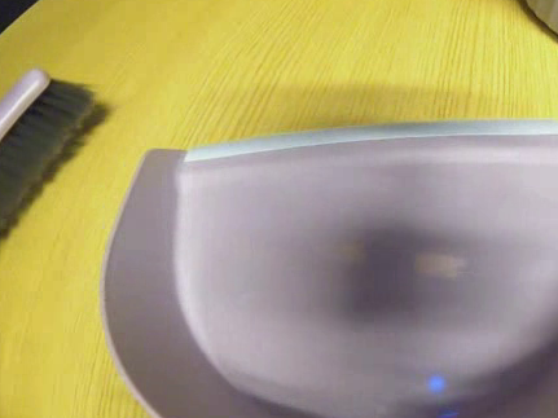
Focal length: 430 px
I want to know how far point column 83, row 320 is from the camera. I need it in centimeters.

19.3 centimeters

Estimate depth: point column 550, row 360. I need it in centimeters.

11.5 centimeters

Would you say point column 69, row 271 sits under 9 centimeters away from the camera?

no

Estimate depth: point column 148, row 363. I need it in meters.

0.132 meters

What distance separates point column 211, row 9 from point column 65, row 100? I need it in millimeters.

155 millimeters

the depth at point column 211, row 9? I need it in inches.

12.8 inches

